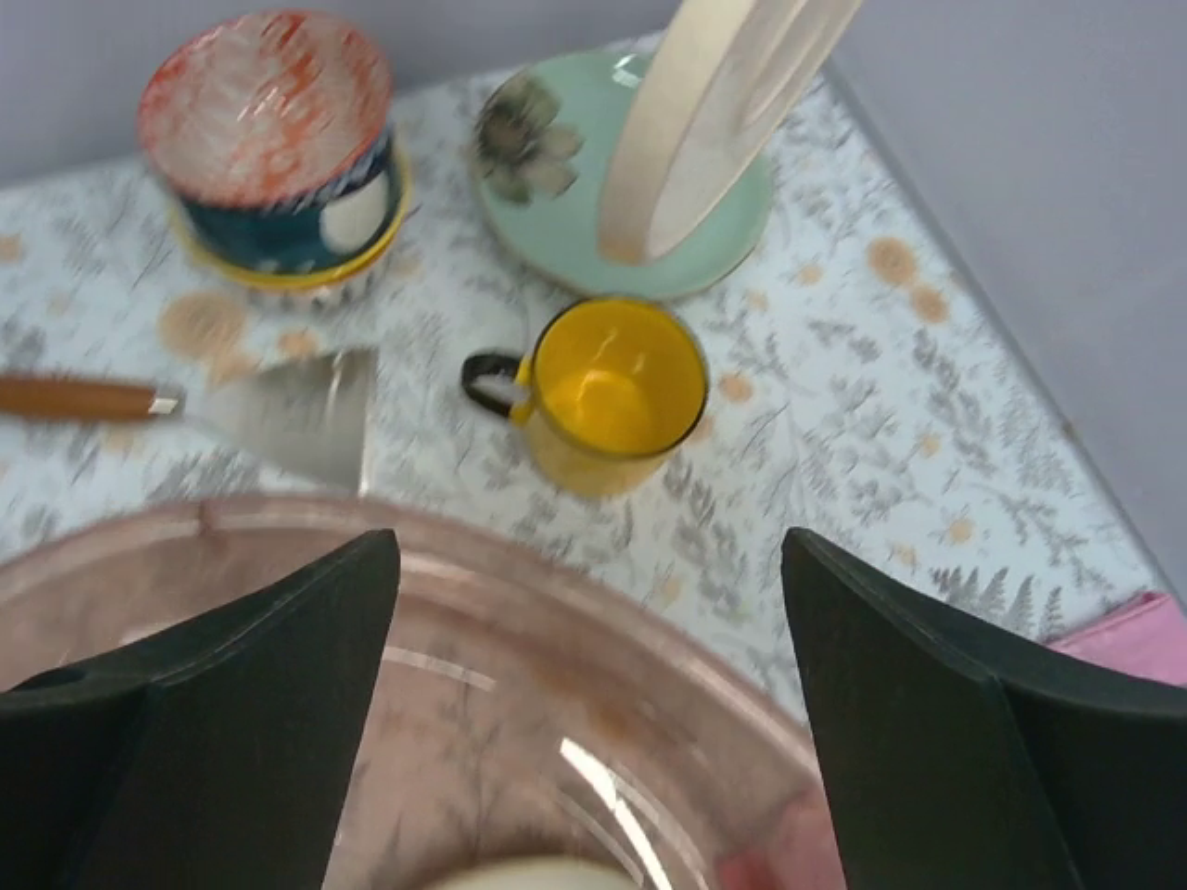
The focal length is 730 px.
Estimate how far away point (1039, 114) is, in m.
0.453
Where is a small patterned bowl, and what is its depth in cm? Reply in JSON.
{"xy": [262, 121], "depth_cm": 35.6}
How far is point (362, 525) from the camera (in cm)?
24.9
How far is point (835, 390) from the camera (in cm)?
47.2
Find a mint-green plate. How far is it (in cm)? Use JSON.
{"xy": [549, 125], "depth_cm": 48.9}
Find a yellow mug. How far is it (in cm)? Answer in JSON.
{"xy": [616, 375], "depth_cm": 43.3}
